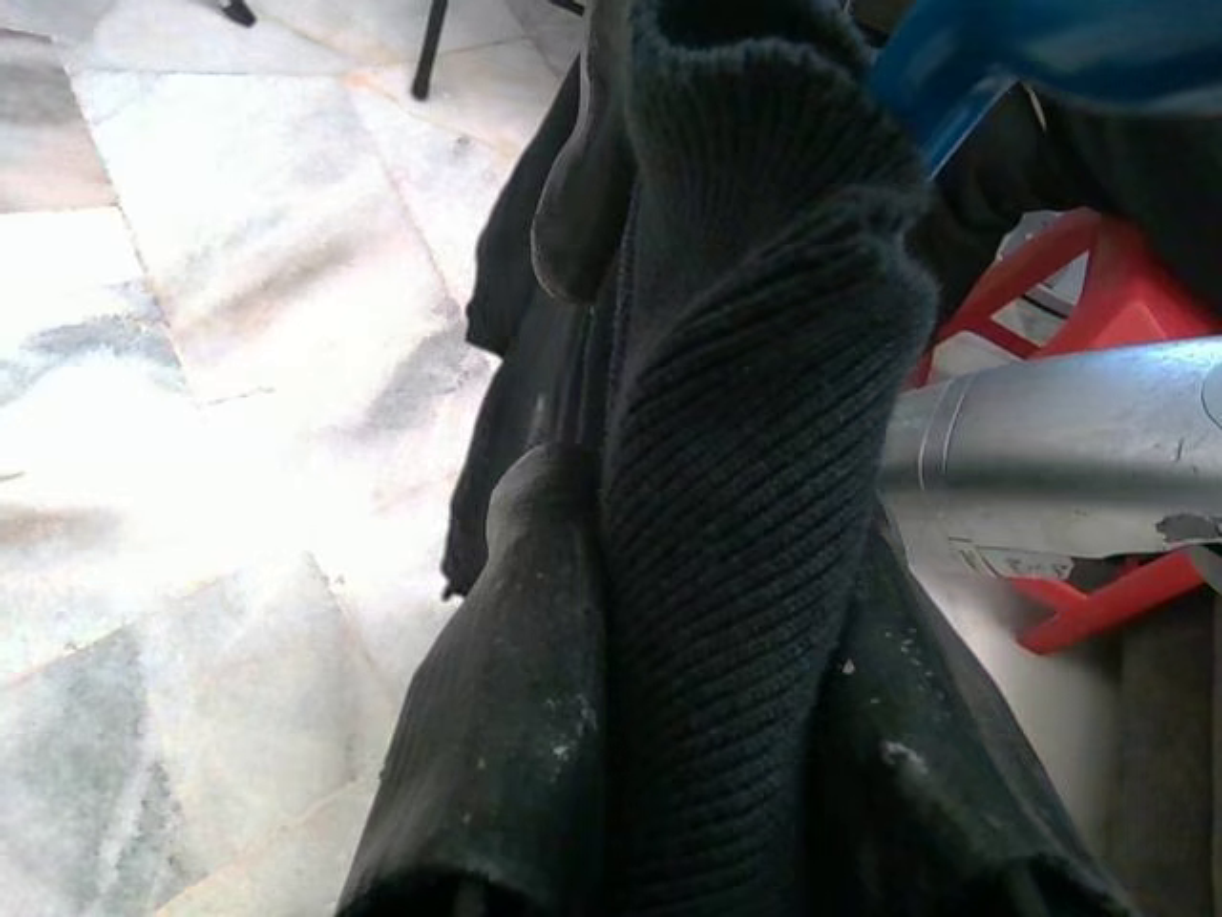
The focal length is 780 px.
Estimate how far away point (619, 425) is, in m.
0.06
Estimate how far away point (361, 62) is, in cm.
107.4
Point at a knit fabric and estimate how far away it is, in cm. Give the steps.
Pixel: (774, 297)
Opposite edges: (606, 450), (875, 468)
Apparent size = sqrt((875 - 606)^2 + (468 - 450)^2) = 270 px
Physical size: about 2.1 cm
Distance from the camera = focal length * physical size / apparent size = 780 * 2.1 / 270 = 6.1 cm
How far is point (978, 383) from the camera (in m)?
0.35
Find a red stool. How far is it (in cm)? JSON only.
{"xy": [1131, 304], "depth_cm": 63.4}
